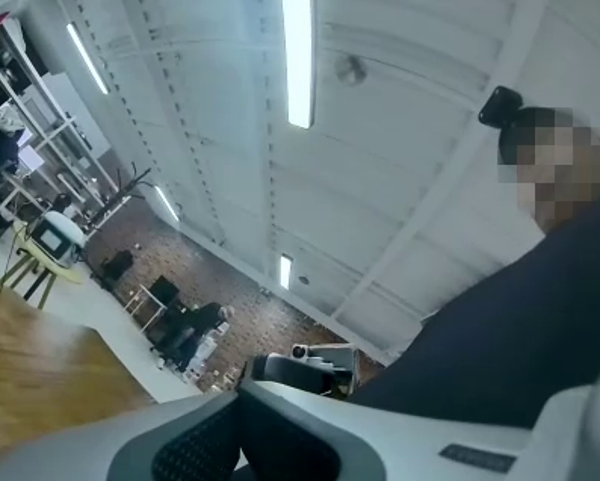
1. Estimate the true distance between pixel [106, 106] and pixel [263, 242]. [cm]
410.1
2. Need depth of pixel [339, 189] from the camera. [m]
2.587
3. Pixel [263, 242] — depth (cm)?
415.6
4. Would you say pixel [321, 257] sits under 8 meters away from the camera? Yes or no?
Yes
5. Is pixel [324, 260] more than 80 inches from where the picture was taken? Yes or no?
Yes
